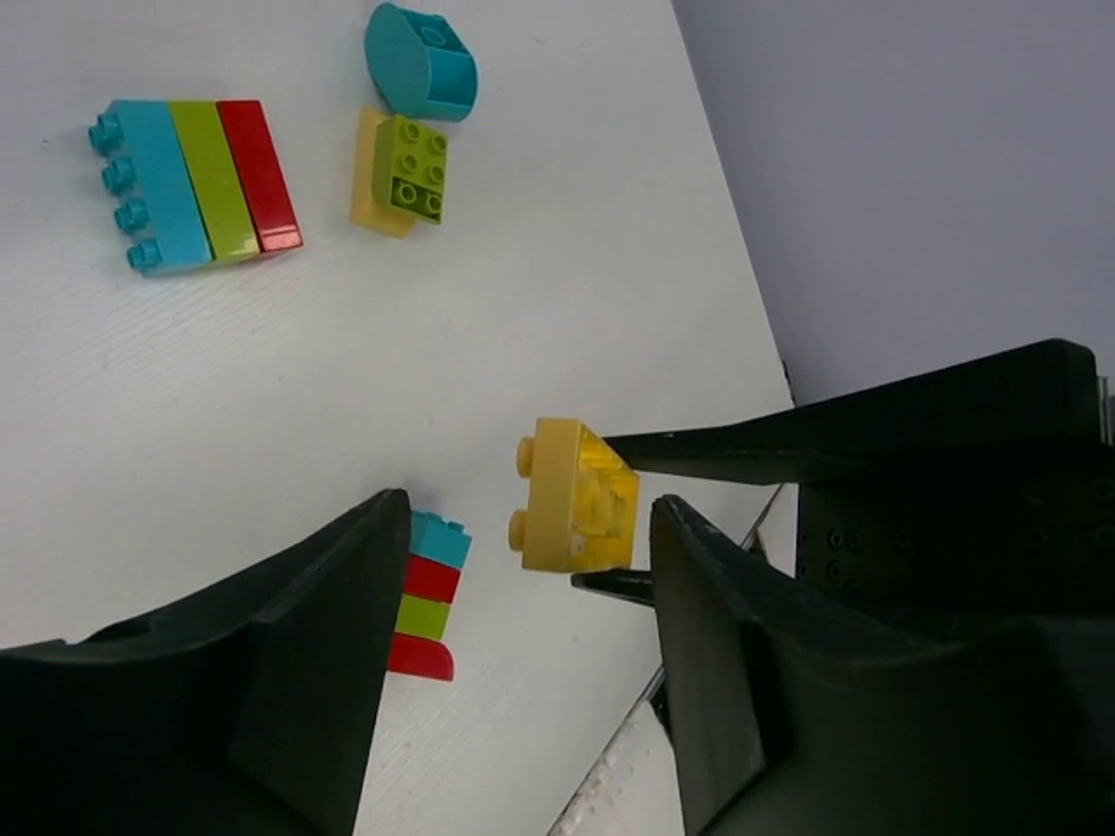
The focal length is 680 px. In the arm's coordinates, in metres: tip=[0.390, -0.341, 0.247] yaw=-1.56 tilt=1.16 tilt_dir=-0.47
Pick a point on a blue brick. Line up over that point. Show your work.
Blue brick: pixel (145, 173)
Going straight down, the gripper lands at: (525, 506)
Error right in the image ≈ -0.030 m
Error up in the image ≈ 0.121 m
Image right, in the arm's axes = (cos(yaw), sin(yaw)) = (cos(-1.56), sin(-1.56)) = (0.011, -1.000)
Image up, in the arm's axes = (-sin(yaw), cos(yaw)) = (1.000, 0.011)
Move = error right × image right + error up × image up = -0.030 × (0.011, -1.000) + 0.121 × (1.000, 0.011) = (0.121, 0.031) m
New position = tip + move = (0.390, -0.341) + (0.121, 0.031) = (0.511, -0.310) m
Distance to move = √(0.121² + 0.031²) = 0.125 m
Lined up before moving (within 0.02 m)? 0.125 ≥ 0.02, so no
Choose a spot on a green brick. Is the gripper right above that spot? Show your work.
Green brick: pixel (408, 175)
Going straight down, the gripper lands at: (525, 506)
Error right in the image ≈ 0.083 m, after correcting for the viewing angle (in raw pixels, the point is left of the landing spot)
Error up in the image ≈ 0.153 m
Image right, in the arm's axes = (cos(yaw), sin(yaw)) = (cos(-1.56), sin(-1.56)) = (0.011, -1.000)
Image up, in the arm's axes = (-sin(yaw), cos(yaw)) = (1.000, 0.011)
Move = error right × image right + error up × image up = 0.083 × (0.011, -1.000) + 0.153 × (1.000, 0.011) = (0.154, -0.081) m
New position = tip + move = (0.390, -0.341) + (0.154, -0.081) = (0.544, -0.422) m
Distance to move = √(0.154² + (-0.081)²) = 0.174 m
Lined up (within 0.02 m)? 0.174 ≥ 0.02, so no
